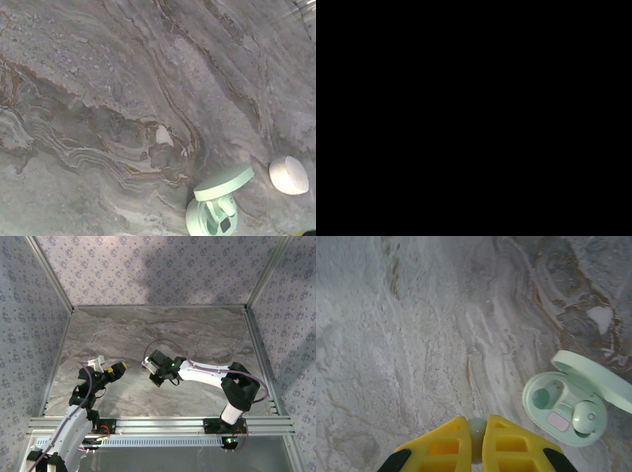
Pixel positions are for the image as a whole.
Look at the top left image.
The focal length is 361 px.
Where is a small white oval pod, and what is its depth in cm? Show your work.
Location: (288, 175)
Opposite edges: (282, 156), (295, 195)
Size in the image = √((295 - 282)² + (195 - 156)²) = 41 px
Real size ≈ 4.8 cm
Distance from the camera = focal length · real size / size in the image = 361 · 4.8 / 41 = 42.3 cm
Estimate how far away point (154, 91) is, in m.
0.32
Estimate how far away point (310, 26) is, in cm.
93.3
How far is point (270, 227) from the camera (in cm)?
38.3
